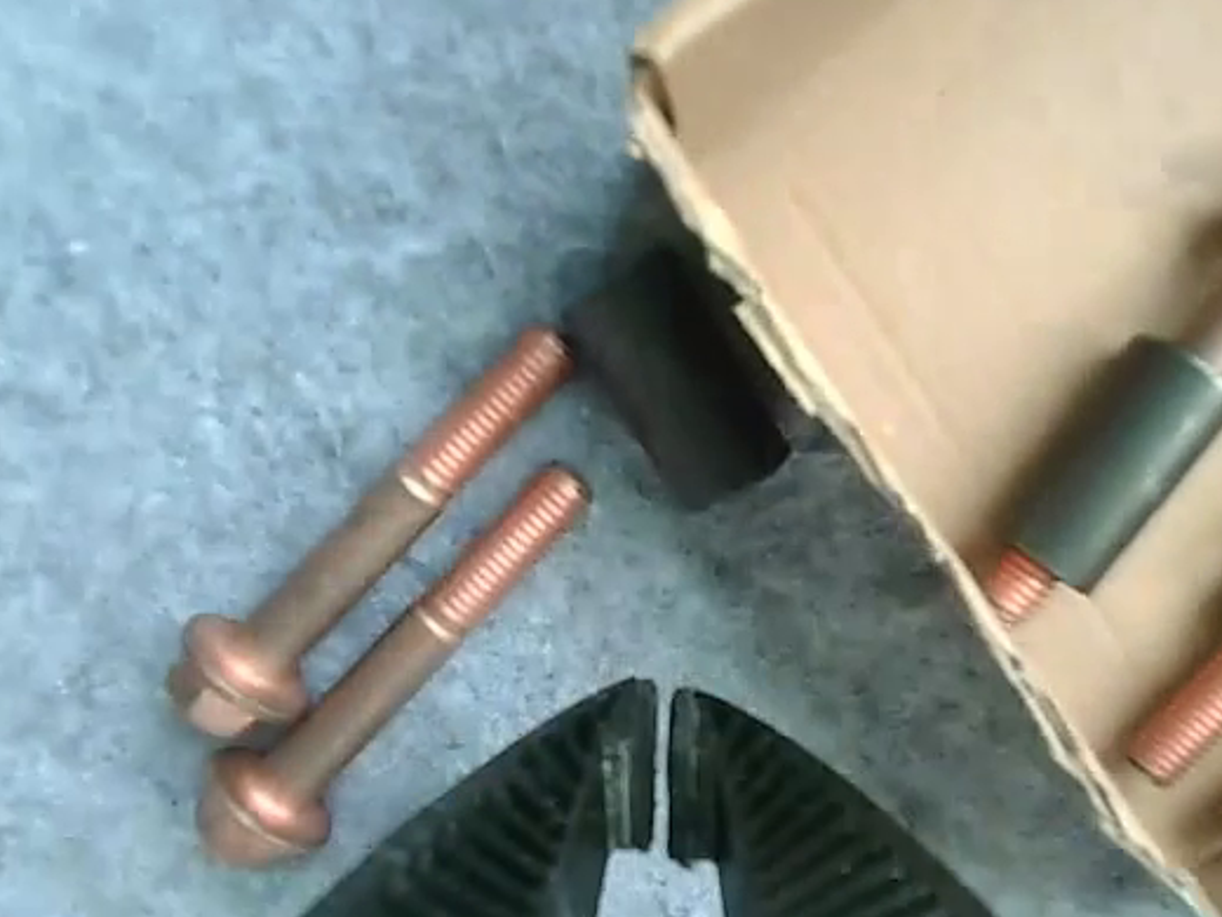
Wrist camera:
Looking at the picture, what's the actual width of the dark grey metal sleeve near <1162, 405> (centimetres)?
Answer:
~1.5 centimetres
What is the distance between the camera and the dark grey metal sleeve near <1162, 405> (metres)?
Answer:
~0.141 metres
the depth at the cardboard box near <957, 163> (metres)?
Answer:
~0.148 metres
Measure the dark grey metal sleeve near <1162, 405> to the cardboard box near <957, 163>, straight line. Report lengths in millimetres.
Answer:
~43 millimetres
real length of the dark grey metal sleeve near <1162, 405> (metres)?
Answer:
~0.034 metres
